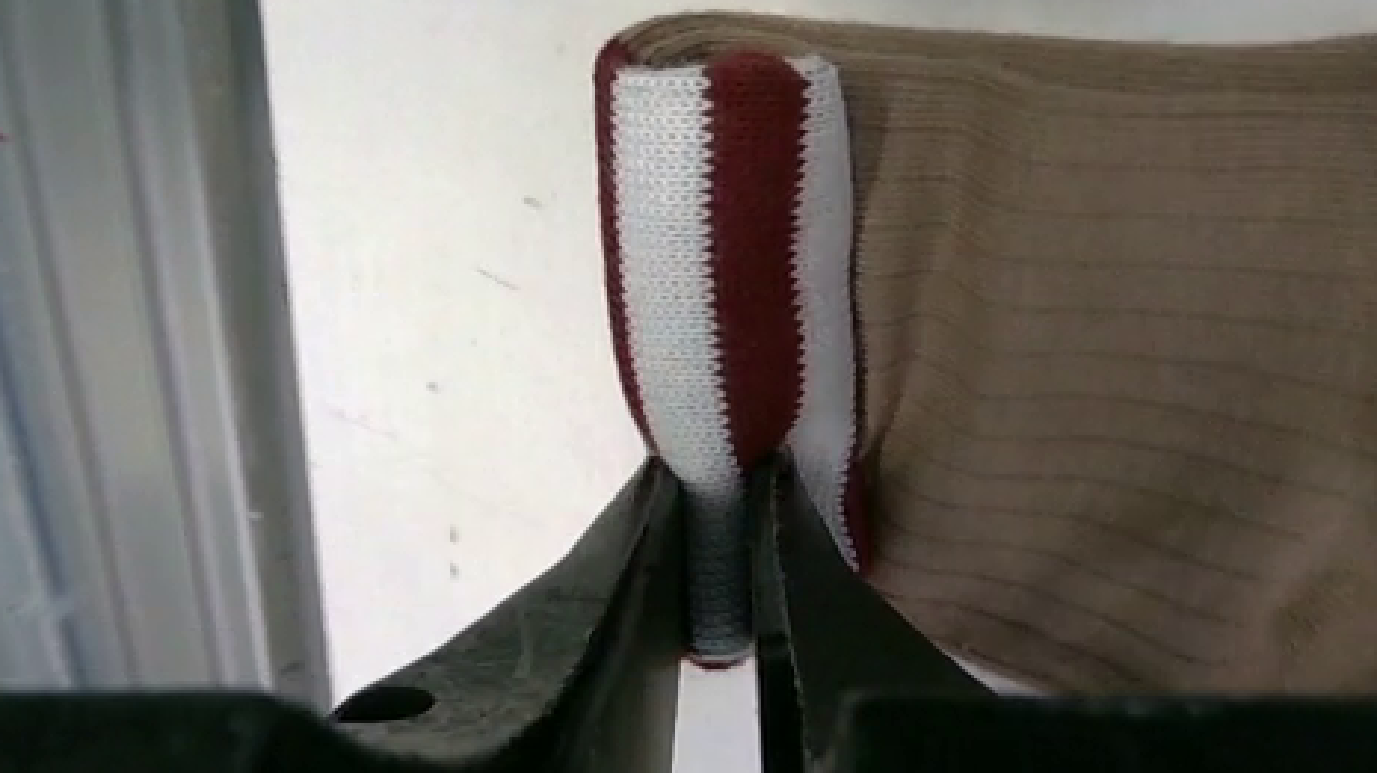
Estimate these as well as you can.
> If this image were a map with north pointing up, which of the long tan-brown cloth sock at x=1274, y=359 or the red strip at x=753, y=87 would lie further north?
The red strip.
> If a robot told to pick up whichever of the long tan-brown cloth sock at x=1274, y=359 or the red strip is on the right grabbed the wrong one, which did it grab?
The red strip.
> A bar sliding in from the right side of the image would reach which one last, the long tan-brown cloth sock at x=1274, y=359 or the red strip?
The red strip.
